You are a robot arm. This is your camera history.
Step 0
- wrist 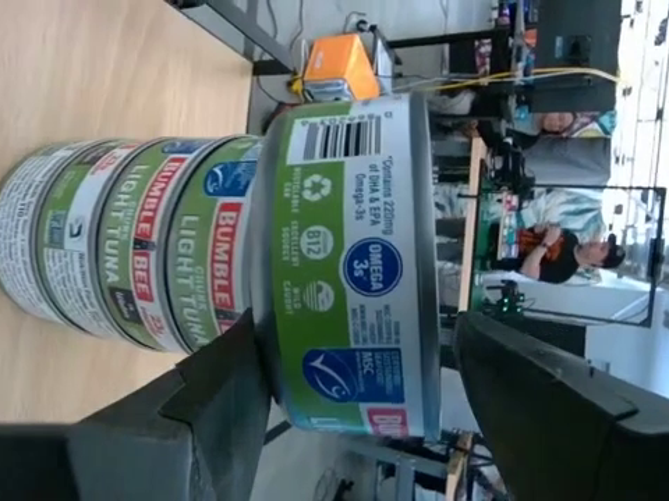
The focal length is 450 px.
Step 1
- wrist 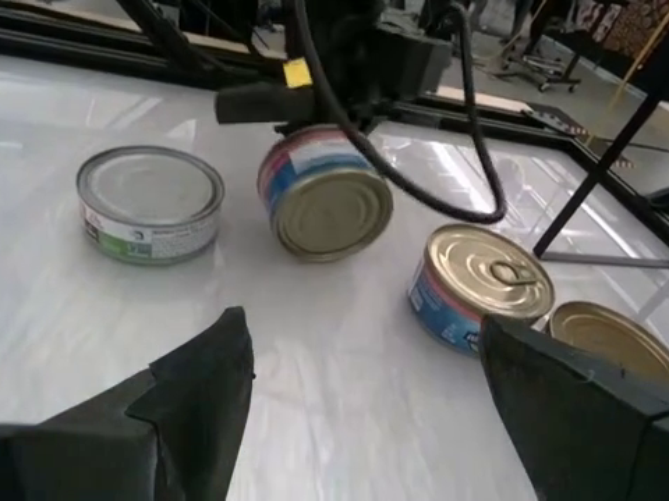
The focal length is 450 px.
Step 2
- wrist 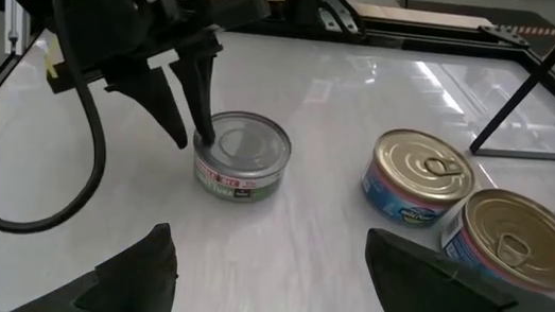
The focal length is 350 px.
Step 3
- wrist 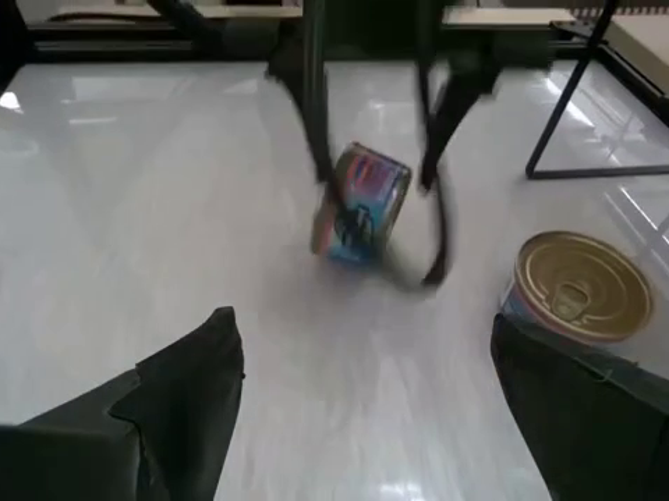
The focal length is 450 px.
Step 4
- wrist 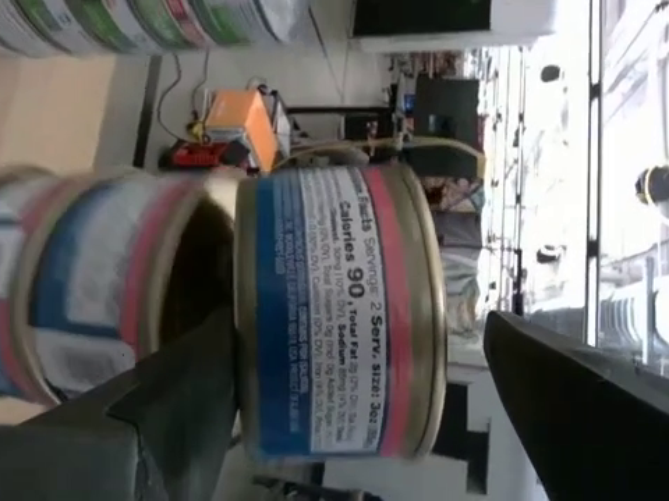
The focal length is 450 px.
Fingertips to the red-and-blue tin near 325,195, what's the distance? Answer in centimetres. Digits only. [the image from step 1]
17.2
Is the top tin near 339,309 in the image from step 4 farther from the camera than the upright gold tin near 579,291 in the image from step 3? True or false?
false
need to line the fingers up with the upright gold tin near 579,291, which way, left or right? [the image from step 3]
right
